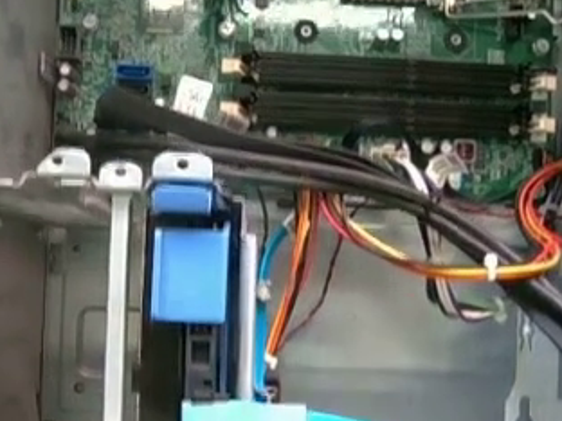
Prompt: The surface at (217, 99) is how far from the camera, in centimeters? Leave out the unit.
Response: 35.4

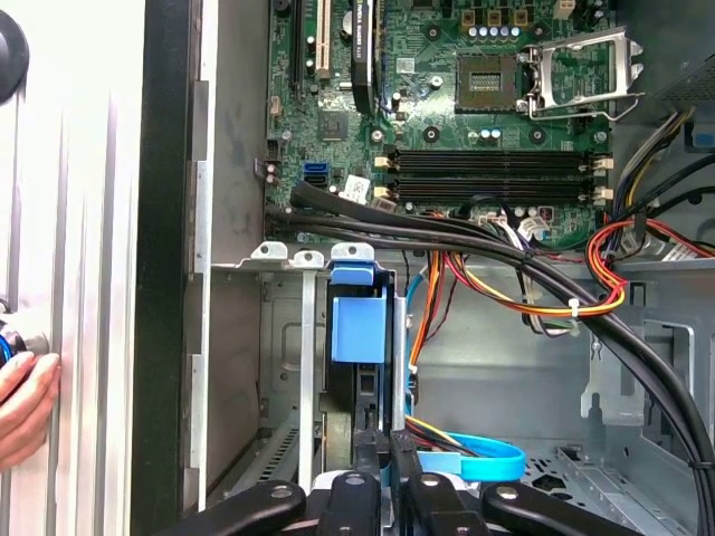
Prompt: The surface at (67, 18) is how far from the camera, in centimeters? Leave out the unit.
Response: 35.8

